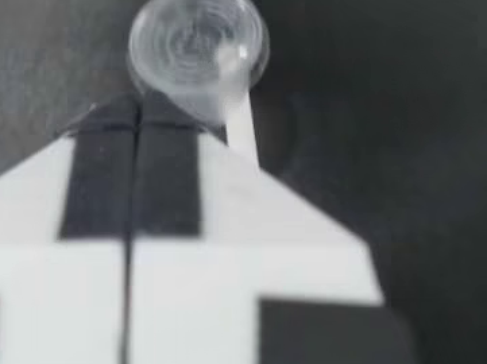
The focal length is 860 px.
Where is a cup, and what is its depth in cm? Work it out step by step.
Position in the image: (197, 45)
Edges: (138, 14), (260, 77)
Span in the image = √((260 - 138)² + (77 - 14)²) = 137 px
Actual span ≈ 4.6 cm
Depth = focal length · actual span / span in the image = 860 · 4.6 / 137 = 28.9 cm
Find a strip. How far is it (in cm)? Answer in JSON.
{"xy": [239, 127], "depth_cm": 29.6}
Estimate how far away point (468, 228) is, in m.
0.262
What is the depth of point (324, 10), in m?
0.319
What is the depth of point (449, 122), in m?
0.284
